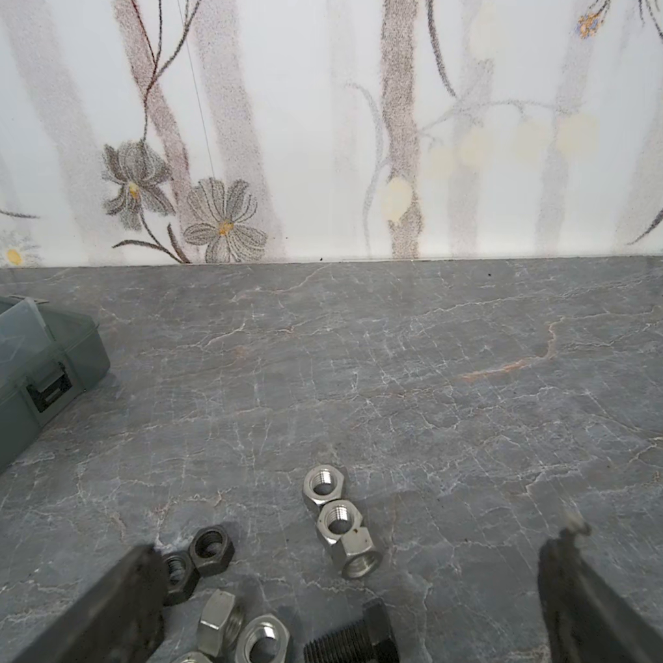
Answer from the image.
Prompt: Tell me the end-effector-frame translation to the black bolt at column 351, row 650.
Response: 0.004 metres to the right / 0.120 metres down / 0.051 metres forward

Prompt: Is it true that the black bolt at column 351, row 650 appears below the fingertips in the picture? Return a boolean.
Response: True

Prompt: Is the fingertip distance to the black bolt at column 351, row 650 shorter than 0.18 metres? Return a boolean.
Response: True

